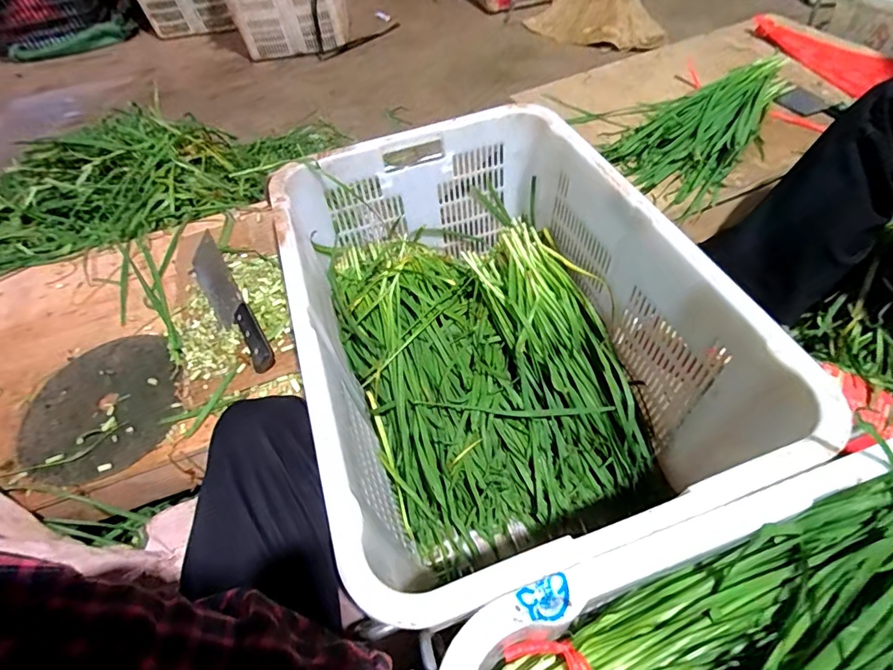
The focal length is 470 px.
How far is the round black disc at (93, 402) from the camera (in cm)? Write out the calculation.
Edge pixels: (26, 410), (176, 410)
Real size ≈ 19.2 cm
Size in the image = 176 − 26 = 150 px
Distance = focal length × real size ÷ size in the image = 470 × 19.2 ÷ 150 = 60.2 cm
